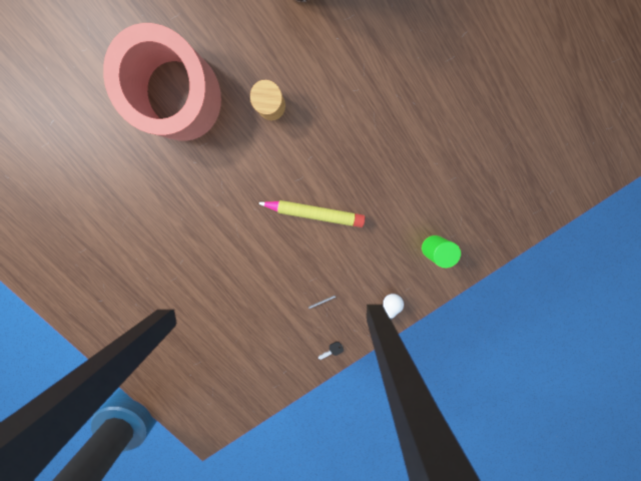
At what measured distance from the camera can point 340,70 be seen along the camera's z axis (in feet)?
1.062

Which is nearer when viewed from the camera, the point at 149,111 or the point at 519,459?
the point at 149,111

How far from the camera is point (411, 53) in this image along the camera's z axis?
1.049ft

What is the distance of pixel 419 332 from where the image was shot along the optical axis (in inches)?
43.50

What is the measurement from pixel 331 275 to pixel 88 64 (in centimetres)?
40.8

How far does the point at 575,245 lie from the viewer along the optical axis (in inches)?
40.15

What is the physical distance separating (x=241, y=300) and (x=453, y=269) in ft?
1.042

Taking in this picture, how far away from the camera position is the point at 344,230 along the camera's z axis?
1.214ft

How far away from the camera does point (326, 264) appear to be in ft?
1.251

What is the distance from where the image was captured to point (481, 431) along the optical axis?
122.6cm

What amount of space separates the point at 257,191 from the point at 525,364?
139.8cm

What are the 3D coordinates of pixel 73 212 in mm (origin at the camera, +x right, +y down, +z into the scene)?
(-343, -38, 363)

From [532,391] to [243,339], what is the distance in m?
1.420

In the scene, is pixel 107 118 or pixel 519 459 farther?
pixel 519 459

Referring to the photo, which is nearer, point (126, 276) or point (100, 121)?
point (100, 121)

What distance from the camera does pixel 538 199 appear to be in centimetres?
36.1

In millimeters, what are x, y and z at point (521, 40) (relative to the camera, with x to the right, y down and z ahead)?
(244, -243, 317)
